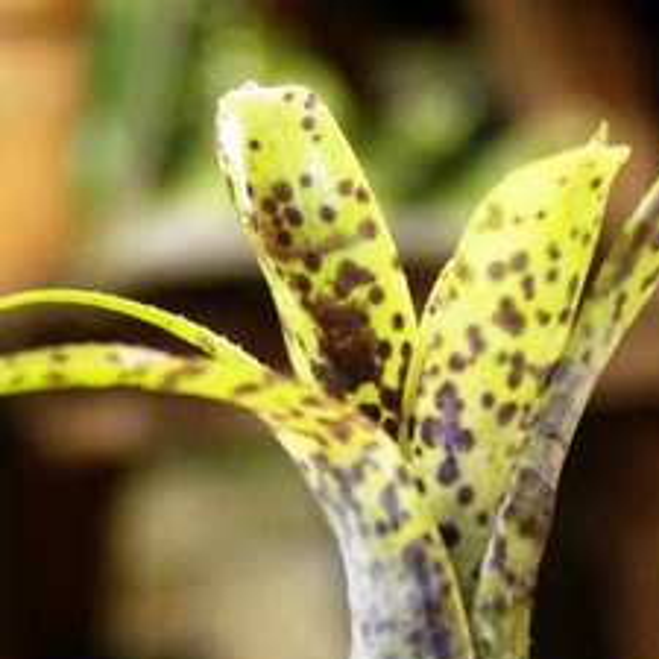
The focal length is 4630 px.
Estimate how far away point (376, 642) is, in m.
0.558
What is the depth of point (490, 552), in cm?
56.5
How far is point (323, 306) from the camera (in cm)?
56.9
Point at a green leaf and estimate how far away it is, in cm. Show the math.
Pixel: (499, 338)
Edges: (464, 596), (569, 150)
Size in pixels = √((569 - 464)² + (596 - 150)²) = 458 px
Physical size ≈ 5.6 cm
Depth = focal length · physical size / size in pixels = 4630 · 5.6 / 458 = 56.6 cm
